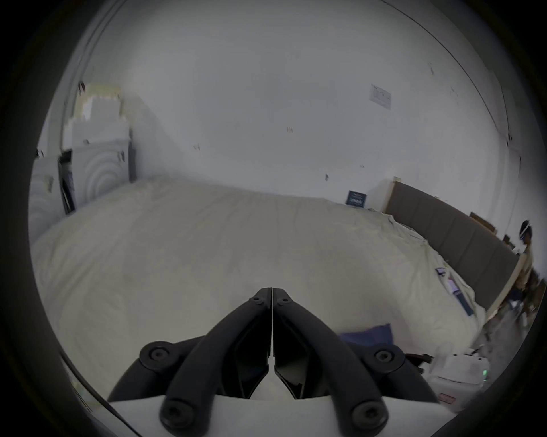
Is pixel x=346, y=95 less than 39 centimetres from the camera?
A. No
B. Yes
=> A. No
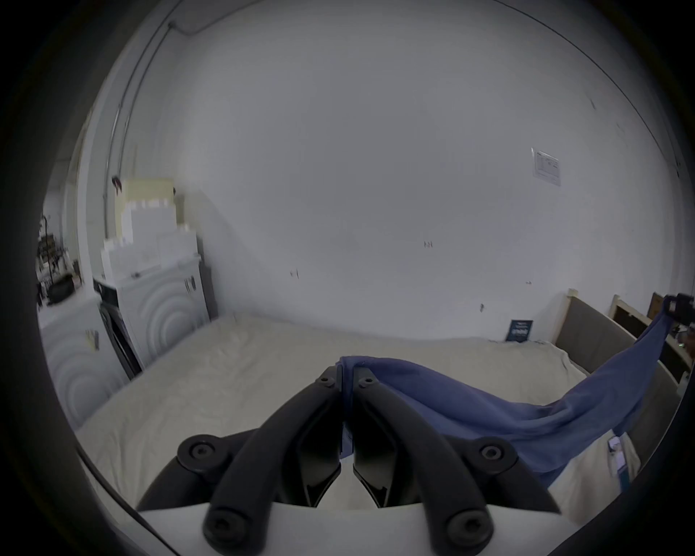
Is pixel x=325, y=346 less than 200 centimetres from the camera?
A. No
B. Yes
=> B. Yes
